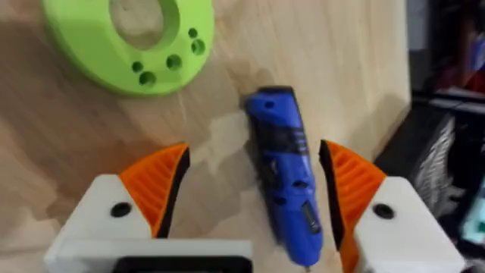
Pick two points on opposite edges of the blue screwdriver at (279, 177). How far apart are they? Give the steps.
Actual span: about 5.2 cm
Opposite edges: (260, 182), (312, 171)
Span in the image = sqrt((312 - 260)^2 + (182 - 171)^2) = 53 px
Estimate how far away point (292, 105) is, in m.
0.220
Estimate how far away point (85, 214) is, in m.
0.133
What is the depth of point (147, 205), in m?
0.144
